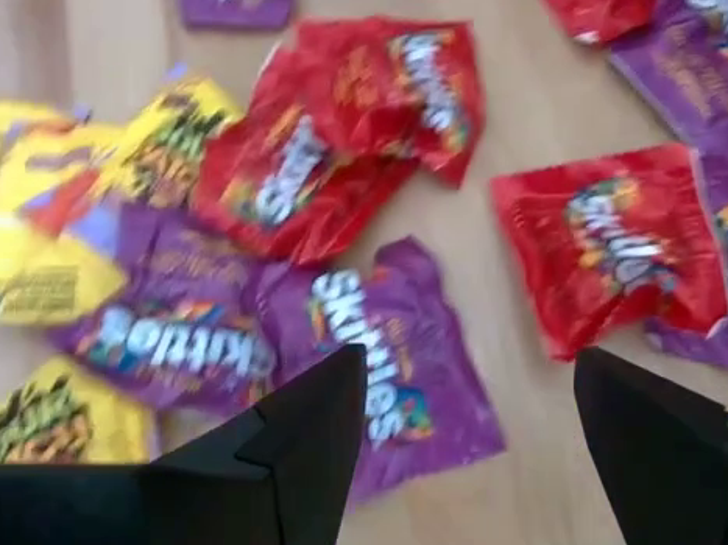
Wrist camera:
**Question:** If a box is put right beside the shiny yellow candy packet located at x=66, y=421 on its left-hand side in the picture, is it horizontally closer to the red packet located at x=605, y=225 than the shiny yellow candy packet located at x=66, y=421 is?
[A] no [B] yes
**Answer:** [A] no

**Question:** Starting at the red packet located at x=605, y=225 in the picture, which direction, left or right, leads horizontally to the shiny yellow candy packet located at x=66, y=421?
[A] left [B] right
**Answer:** [A] left

